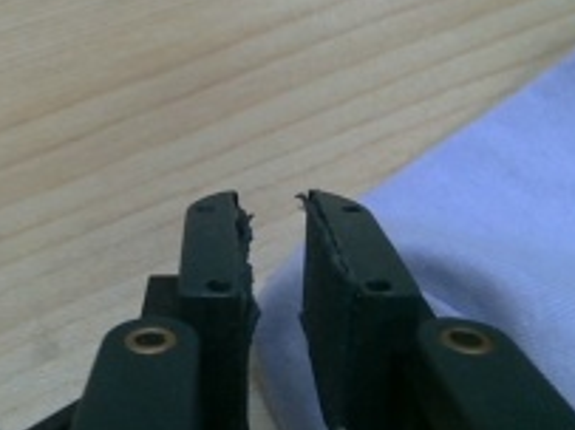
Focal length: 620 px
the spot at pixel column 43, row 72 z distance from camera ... 159 mm.
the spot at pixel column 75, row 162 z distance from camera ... 147 mm.
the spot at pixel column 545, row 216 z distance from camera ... 146 mm.
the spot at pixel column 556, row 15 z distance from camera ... 175 mm.
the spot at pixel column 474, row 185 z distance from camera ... 149 mm.
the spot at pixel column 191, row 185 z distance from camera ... 146 mm.
